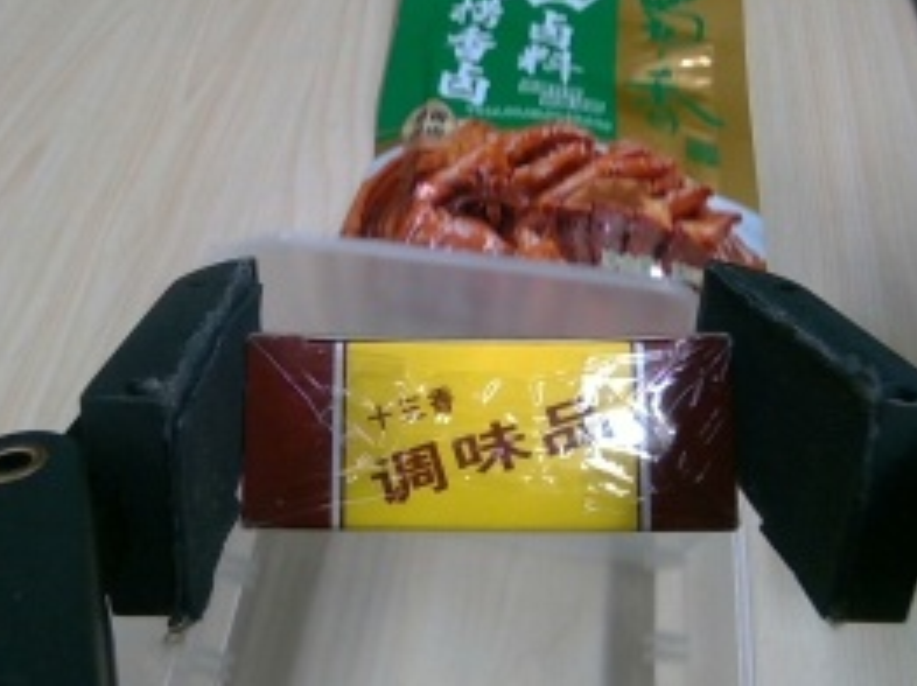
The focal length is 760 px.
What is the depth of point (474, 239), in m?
0.287
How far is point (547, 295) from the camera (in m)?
0.186
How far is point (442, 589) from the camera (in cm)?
22.9
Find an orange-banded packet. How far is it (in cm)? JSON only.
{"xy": [453, 432], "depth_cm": 8.5}
